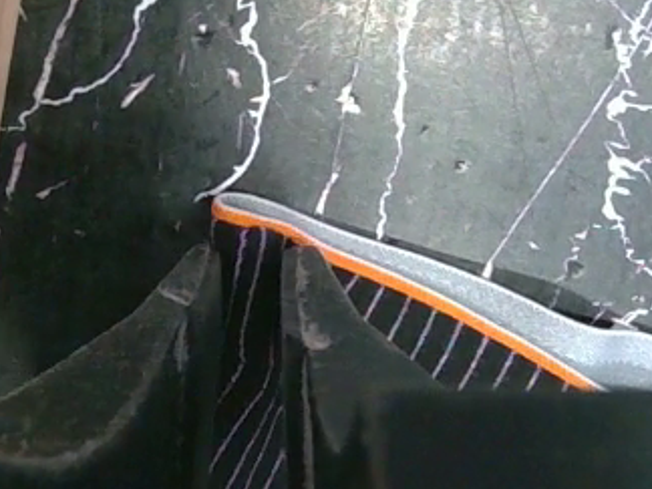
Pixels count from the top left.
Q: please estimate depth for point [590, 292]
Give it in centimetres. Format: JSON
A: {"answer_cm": 16.5}
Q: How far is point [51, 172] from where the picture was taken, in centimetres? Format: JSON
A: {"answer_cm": 14.6}
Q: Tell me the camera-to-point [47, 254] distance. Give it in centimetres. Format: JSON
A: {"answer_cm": 14.9}
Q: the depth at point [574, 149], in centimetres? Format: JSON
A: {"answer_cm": 15.8}
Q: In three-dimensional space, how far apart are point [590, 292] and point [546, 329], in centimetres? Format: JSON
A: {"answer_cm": 1.1}
